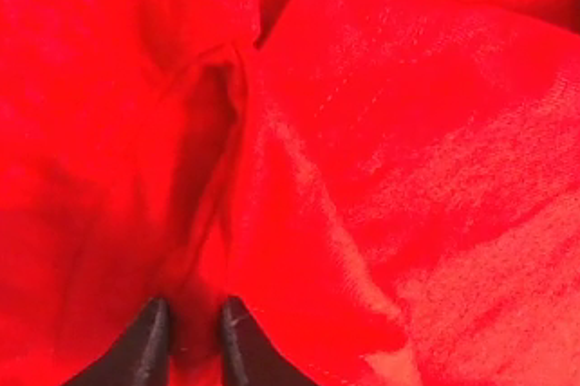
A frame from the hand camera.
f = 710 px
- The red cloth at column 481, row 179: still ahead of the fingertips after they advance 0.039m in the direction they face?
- No.
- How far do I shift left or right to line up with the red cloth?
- 0.059m to the right.
